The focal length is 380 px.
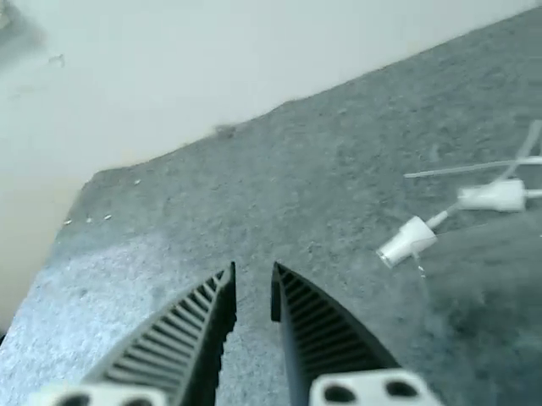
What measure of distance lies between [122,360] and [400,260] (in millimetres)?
211

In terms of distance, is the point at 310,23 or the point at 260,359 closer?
the point at 260,359

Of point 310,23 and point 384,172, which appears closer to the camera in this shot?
point 384,172

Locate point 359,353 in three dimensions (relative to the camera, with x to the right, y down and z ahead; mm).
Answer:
(21, 32, 82)

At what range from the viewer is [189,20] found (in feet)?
1.389

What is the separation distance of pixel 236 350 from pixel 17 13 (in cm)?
42.3

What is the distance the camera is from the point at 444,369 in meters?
0.218

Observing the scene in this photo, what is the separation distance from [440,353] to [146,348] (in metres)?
0.194

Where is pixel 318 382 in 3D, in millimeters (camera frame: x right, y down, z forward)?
(10, 34, 71)

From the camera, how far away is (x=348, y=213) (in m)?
0.286

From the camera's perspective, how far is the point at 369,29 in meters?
0.425

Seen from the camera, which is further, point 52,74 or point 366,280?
point 52,74

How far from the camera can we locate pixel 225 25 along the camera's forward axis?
428 mm

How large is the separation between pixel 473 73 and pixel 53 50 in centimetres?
44.6

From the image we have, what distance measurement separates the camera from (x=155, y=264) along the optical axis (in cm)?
33.3

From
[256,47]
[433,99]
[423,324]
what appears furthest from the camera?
[256,47]

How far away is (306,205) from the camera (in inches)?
12.02

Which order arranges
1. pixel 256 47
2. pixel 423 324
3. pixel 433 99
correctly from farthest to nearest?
pixel 256 47 → pixel 433 99 → pixel 423 324

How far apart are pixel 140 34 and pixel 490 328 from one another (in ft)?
1.420

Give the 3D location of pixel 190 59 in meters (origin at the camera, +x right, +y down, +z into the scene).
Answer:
(-0.085, -0.168, 0.459)

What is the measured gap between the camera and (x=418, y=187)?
281mm

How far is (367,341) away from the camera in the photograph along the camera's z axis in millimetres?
86

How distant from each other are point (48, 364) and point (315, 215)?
0.800 ft
